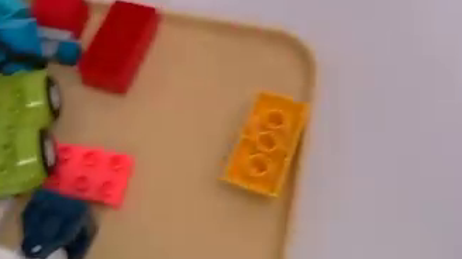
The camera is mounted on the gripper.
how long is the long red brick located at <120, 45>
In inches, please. Approximately 2.7 in.
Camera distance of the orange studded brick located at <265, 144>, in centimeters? Approximately 32.4 cm.
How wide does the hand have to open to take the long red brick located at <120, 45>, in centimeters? Approximately 3.6 cm.
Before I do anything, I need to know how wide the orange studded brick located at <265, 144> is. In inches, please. Approximately 1.4 in.
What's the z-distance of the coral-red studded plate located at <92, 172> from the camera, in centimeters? Approximately 32.6 cm.
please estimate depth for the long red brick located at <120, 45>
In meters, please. Approximately 0.369 m.
